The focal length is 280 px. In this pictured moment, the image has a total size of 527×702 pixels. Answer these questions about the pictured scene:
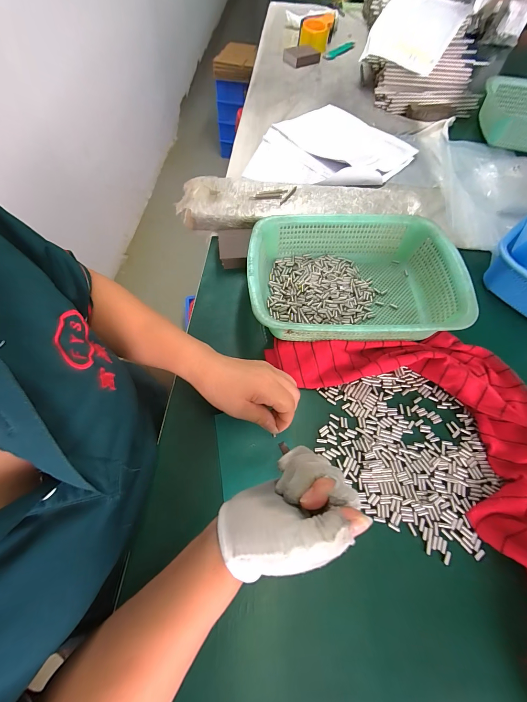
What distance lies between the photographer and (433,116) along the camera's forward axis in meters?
0.749

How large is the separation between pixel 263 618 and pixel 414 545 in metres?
0.178

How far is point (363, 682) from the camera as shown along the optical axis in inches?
10.47

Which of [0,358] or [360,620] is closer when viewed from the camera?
[0,358]

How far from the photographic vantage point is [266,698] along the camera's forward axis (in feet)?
0.855

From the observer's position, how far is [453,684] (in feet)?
0.879

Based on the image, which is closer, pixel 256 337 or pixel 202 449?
pixel 202 449

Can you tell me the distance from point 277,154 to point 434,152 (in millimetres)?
383

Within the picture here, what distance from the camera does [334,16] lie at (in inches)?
39.47

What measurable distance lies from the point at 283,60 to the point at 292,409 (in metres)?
1.135

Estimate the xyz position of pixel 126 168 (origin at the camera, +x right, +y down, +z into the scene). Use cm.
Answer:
(-67.1, -89.6, 139.4)

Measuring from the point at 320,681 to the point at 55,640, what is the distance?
23.6cm

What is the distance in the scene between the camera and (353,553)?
1.028 feet

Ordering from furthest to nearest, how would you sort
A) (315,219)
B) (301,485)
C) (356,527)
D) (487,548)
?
(315,219) → (487,548) → (301,485) → (356,527)

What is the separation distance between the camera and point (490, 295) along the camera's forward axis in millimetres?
499

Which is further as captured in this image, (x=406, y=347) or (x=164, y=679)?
(x=406, y=347)

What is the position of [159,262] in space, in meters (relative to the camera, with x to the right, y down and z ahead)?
(-0.570, -0.484, 1.556)

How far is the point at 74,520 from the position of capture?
0.634 ft

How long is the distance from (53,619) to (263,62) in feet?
4.296

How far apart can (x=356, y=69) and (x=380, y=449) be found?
110.0 centimetres

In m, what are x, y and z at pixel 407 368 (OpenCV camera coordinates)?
(0.210, 0.026, 0.415)

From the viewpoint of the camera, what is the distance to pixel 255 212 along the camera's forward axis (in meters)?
0.513

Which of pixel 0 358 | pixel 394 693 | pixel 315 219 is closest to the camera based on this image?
pixel 0 358
